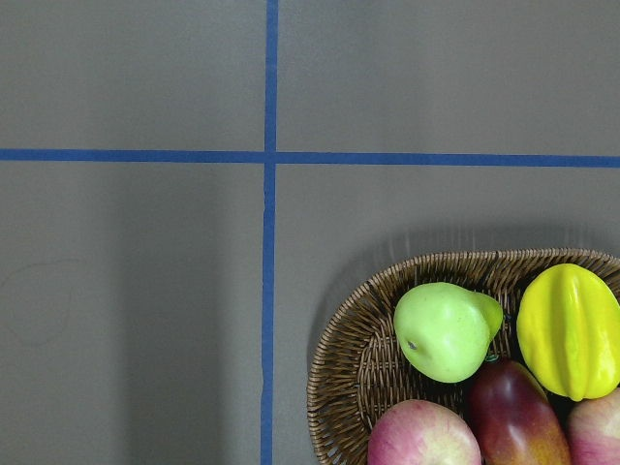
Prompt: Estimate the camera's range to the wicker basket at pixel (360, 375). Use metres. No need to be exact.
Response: About 0.38 m

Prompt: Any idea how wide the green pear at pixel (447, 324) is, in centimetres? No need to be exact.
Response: About 7 cm

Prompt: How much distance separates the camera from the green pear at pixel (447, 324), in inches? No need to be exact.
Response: About 13 in

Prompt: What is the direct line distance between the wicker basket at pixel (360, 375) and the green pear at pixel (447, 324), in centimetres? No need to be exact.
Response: About 10 cm

